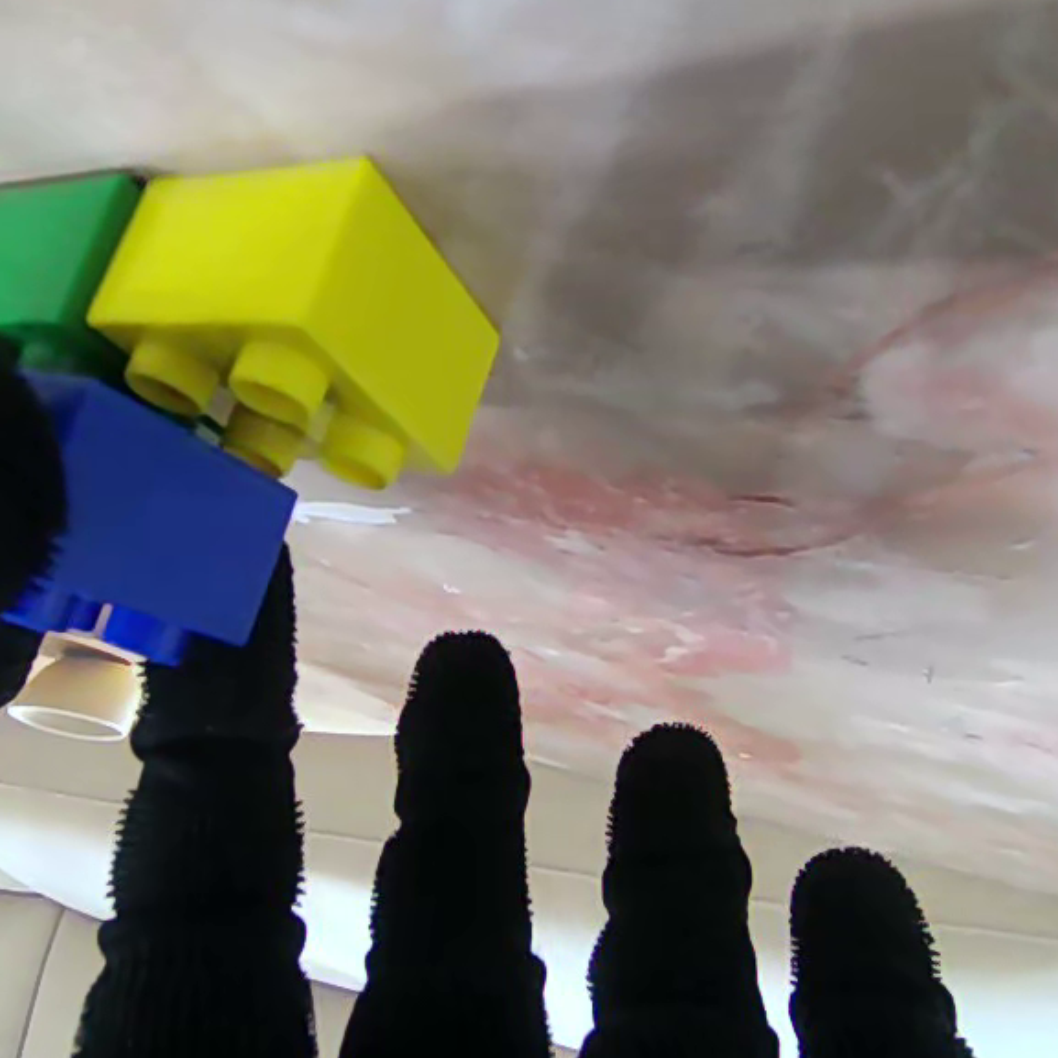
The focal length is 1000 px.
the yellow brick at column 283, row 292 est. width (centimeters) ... 4.4
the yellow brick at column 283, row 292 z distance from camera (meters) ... 0.098
